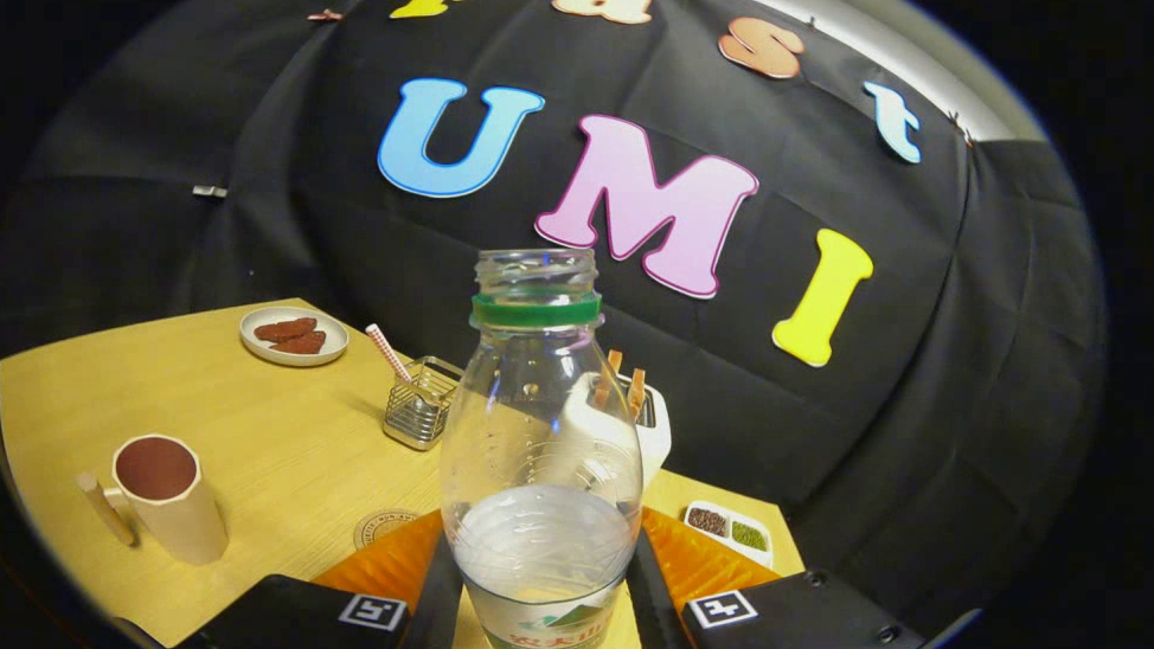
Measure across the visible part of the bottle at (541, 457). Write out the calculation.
Actual size ≈ 5.2 cm
Endpoints: (442, 457), (640, 457)
Size in the image = 640 − 442 = 198 px
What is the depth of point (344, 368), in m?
0.60
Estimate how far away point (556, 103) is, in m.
0.61
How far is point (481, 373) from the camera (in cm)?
9.2
